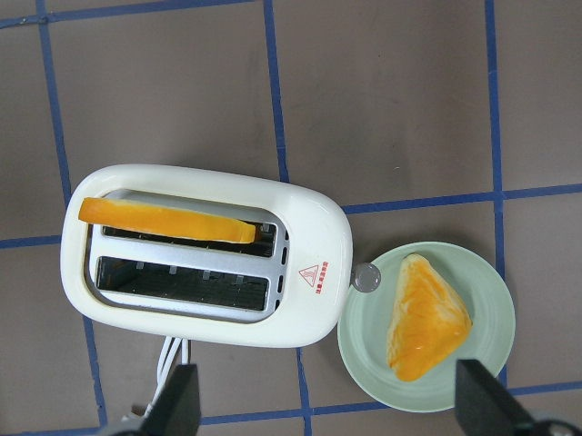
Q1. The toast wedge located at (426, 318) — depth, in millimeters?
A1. 443 millimeters.

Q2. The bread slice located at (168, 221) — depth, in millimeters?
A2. 238 millimeters.

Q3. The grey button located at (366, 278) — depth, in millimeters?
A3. 340 millimeters.

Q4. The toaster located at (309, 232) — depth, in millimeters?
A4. 316 millimeters.

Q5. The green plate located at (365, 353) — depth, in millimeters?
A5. 492 millimeters.

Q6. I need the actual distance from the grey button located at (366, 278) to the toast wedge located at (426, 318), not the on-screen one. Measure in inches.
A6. roughly 5.6 inches

